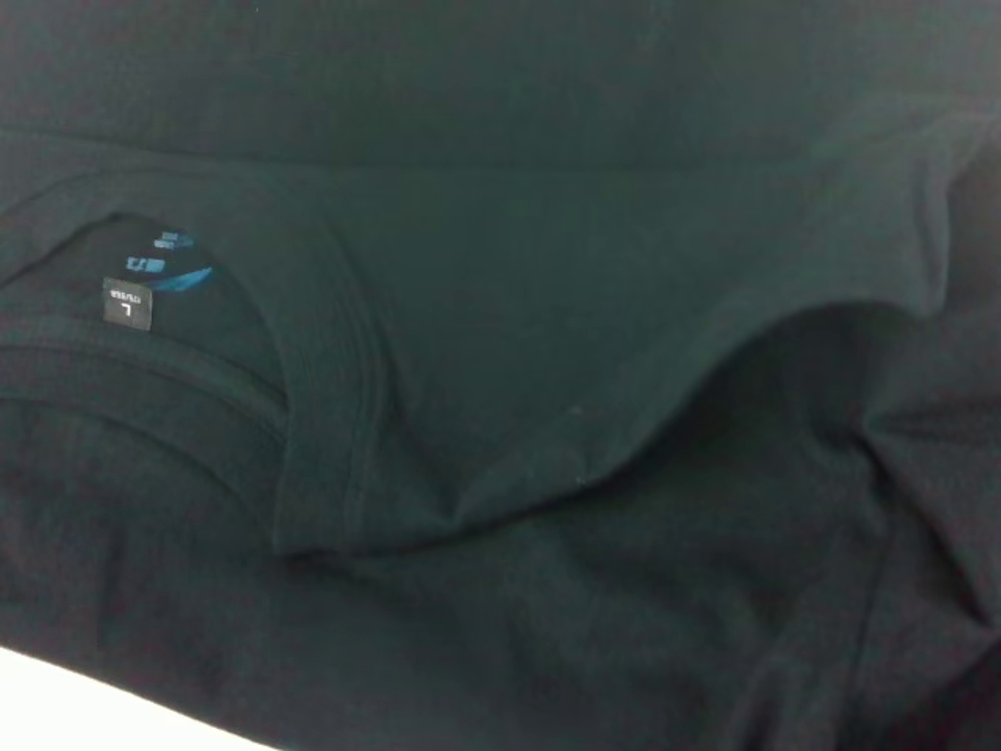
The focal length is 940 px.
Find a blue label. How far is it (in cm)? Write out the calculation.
Pixel: (186, 282)
Edges: (144, 285), (196, 249)
Apparent size = sqrt((196 - 144)**2 + (285 - 249)**2) = 63 px
Physical size ~ 2.1 cm
Distance from the camera = focal length * physical size / apparent size = 940 * 2.1 / 63 = 31.3 cm
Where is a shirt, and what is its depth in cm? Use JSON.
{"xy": [659, 282], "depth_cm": 25.2}
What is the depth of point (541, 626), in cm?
22.4
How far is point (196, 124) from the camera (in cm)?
33.1
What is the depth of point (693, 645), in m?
0.212
